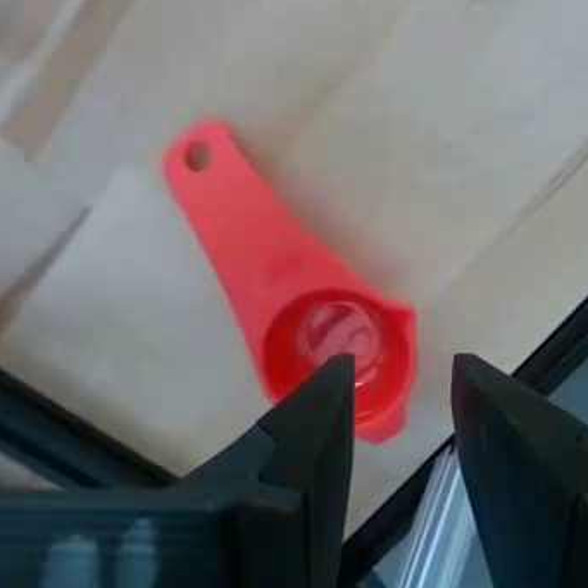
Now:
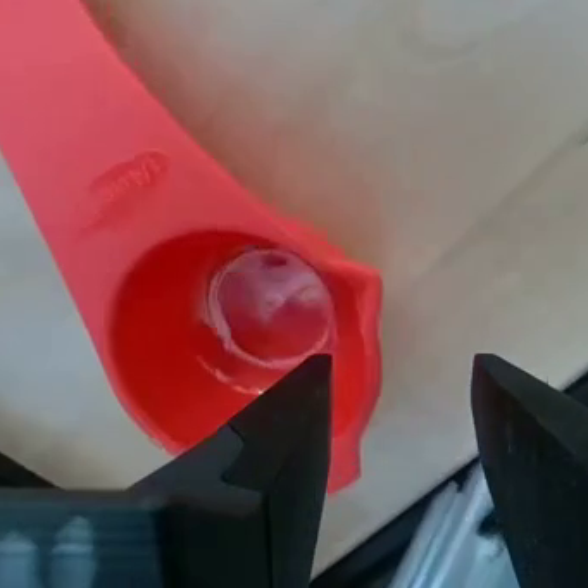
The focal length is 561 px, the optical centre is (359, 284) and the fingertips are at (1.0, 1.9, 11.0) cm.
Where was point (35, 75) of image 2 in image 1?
[233, 217]
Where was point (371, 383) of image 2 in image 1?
[411, 375]
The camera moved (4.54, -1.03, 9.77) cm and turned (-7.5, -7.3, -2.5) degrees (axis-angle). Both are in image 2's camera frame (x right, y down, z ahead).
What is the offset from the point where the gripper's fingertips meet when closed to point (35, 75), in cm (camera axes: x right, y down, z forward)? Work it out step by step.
Same point in image 1: (233, 217)
Lens distortion: small
Without the rotation = (233, 217) rotated by (7.5, 7.3, 2.5) degrees = (309, 139)
Shift in x = 309 - 35 = 274 px
Pixels from centre = 309 - 359 = -50 px
Depth = (focal length * move right - pixels from centre * move ahead) / shift = (561 * 4.54 - (-50) * 9.77) / 274 = (2546.94 - (-488.5)) / 274 = 3035.44 / 274 = 11.1 cm
Right of the camera = (x - centre x) * depth / focal length = (35 - 359) * 11.1 / 561 = -6.4 cm
Down from the camera = (y - centre y) * depth / focal length = (75 - 284) * 11.1 / 561 = -4.1 cm
From the fingertips = (right, down, depth) - fingertips = (-6.4, -4.1, 11.1) - (1.0, 1.9, 11.0) = (-7.4, -6.0, 0.1) cm
Is that point where the fingertips would close? no
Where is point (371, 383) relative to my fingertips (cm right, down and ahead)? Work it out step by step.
Same point in image 1: (411, 375)
Lens distortion: small
Without the rotation = (411, 375) rotated by (7.5, 7.3, 2.5) degrees = (481, 306)
Shift in x = 481 - 371 = 110 px
Pixels from centre = 481 - 359 = 122 px
Depth = (focal length * move right - pixels from centre * move ahead) / shift = (561 * 4.54 - 122 * 9.77) / 110 = (2546.94 - 1191.94) / 110 = 1355 / 110 = 12.3 cm
Right of the camera = (x - centre x) * depth / focal length = (371 - 359) * 12.3 / 561 = 0.3 cm
Down from the camera = (y - centre y) * depth / focal length = (383 - 284) * 12.3 / 561 = 2.2 cm
From the fingertips = (right, down, depth) - fingertips = (0.3, 2.2, 12.3) - (1.0, 1.9, 11.0) = (-0.7, 0.3, 1.3) cm
Is that point where the fingertips would close? maybe
